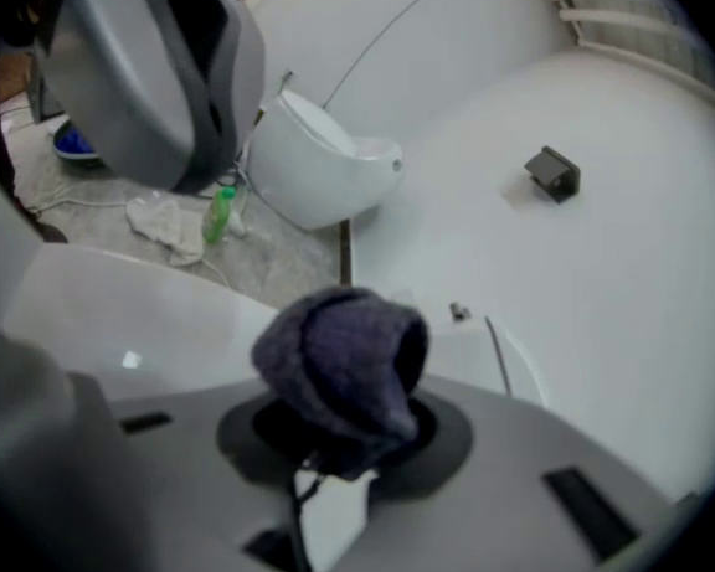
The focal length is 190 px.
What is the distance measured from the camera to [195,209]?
501mm

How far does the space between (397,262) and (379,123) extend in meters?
1.135

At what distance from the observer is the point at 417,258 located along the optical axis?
2.523 ft

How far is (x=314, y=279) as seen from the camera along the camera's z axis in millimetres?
879

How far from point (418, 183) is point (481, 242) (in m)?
0.549

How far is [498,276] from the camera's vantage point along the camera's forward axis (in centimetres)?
52.5

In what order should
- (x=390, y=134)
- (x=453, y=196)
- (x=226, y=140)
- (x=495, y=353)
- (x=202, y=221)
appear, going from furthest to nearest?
(x=390, y=134), (x=453, y=196), (x=202, y=221), (x=495, y=353), (x=226, y=140)

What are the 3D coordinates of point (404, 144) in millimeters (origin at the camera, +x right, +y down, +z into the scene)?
(359, -1037, 1160)

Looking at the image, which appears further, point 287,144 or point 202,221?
point 287,144

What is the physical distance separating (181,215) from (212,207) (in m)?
0.159

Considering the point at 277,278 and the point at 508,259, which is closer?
the point at 508,259

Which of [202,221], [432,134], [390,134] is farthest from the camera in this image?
[390,134]

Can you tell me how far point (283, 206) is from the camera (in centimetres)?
79.4

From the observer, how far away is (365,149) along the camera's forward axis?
2.597 ft

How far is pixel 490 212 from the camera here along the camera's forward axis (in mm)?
610

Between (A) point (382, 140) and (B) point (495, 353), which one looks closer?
(B) point (495, 353)

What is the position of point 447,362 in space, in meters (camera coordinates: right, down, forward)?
(0.129, 0.110, 0.247)

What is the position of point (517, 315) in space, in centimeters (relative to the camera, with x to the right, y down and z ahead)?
(45.2, 8.9, 44.6)

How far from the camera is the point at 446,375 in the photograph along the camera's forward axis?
0.791 feet

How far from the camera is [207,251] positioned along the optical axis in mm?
512

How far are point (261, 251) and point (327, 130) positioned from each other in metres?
0.562

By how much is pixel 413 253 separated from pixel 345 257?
43.3 centimetres

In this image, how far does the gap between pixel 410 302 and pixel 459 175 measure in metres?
0.666
